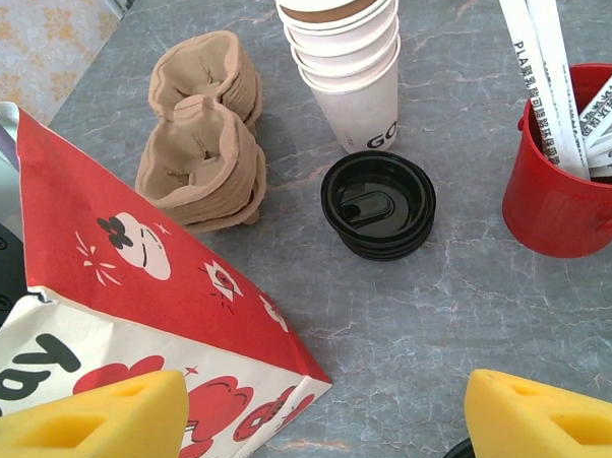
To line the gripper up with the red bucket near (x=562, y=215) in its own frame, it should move 16.2 centimetres right and 3.1 centimetres down.
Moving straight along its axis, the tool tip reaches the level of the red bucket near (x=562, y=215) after 18.0 centimetres.
